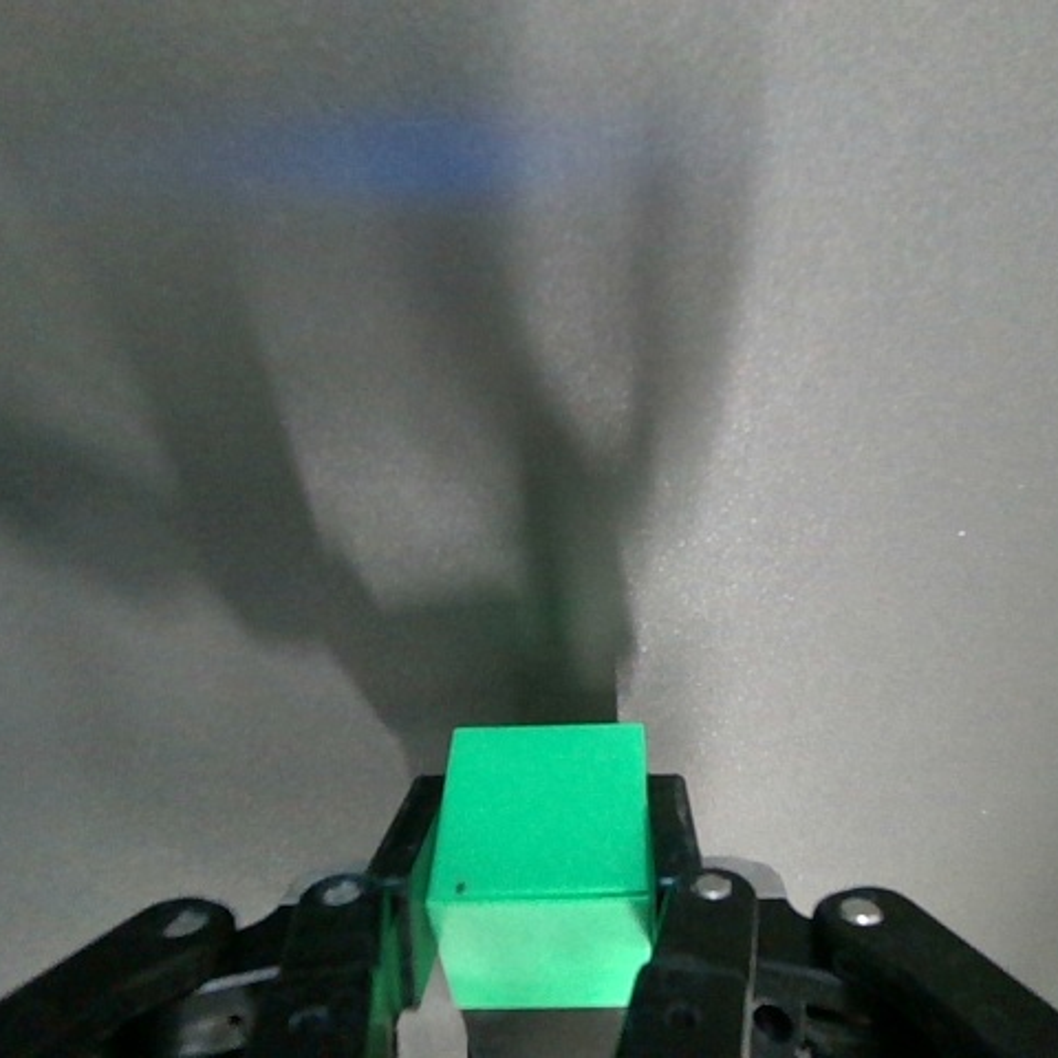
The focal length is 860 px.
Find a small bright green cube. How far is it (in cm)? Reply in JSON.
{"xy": [541, 898], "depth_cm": 12.5}
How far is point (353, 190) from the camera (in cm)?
11.6
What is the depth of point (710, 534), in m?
0.157
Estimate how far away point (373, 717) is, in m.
0.174
